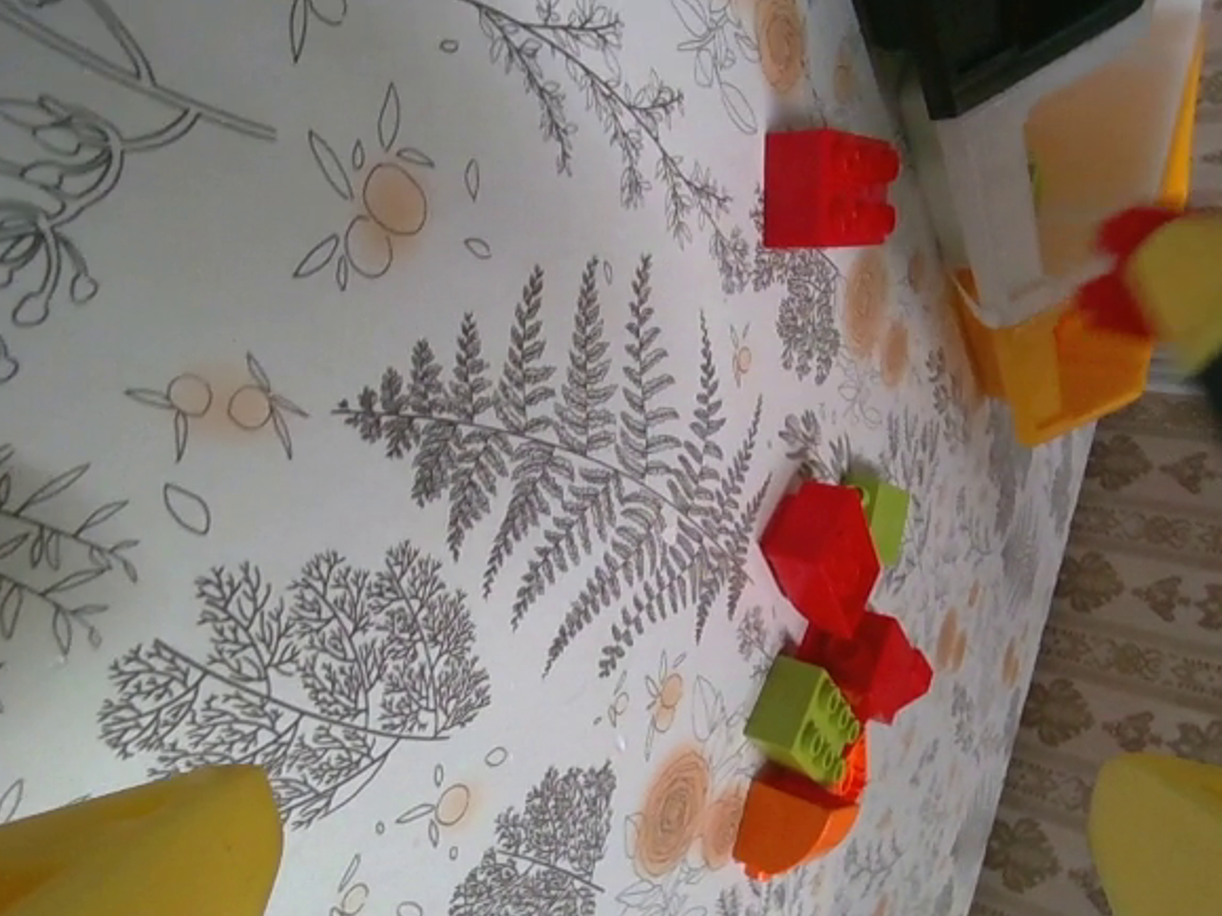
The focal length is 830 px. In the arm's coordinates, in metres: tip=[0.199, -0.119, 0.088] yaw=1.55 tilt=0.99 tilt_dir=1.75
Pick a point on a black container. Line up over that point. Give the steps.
Black container: pixel (978, 41)
Going straight down, the gripper lands at: (289, 633)
Gap right in the picture ~ 0.217 m
Gap up in the picture ~ 0.122 m
Picture right, in the arm's axes = (cos(yaw), sin(yaw)) = (cos(1.55), sin(1.55)) = (0.021, 1.000)
Picture up, in the arm's axes = (-sin(yaw), cos(yaw)) = (-1.000, 0.021)
Move = gap right * picture right + gap up * picture up = 0.217 * (0.021, 1.000) + 0.122 * (-1.000, 0.021) = (-0.117, 0.220) m
Target = tip + move = (0.199, -0.119) + (-0.117, 0.220) = (0.082, 0.101) m
Distance to move = sqrt((-0.117)**2 + 0.220**2) = 0.249 m
Lined up already (within 0.02 m)? 0.249 >= 0.02, so no
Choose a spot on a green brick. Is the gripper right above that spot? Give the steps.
Green brick: pixel (803, 724)
Going straight down, the gripper lands at: (289, 633)
Gap right in the picture ~ 0.162 m
Gap up in the picture ~ -0.095 m
Picture right, in the arm's axes = (cos(yaw), sin(yaw)) = (cos(1.55), sin(1.55)) = (0.021, 1.000)
Picture up, in the arm's axes = (-sin(yaw), cos(yaw)) = (-1.000, 0.021)
Move = gap right * picture right + gap up * picture up = 0.162 * (0.021, 1.000) + (-0.095) * (-1.000, 0.021) = (0.098, 0.160) m
Target = tip + move = (0.199, -0.119) + (0.098, 0.160) = (0.297, 0.041) m
Distance to move = sqrt(0.098**2 + 0.160**2) = 0.188 m
Lined up (within 0.02 m)? 0.188 >= 0.02, so no
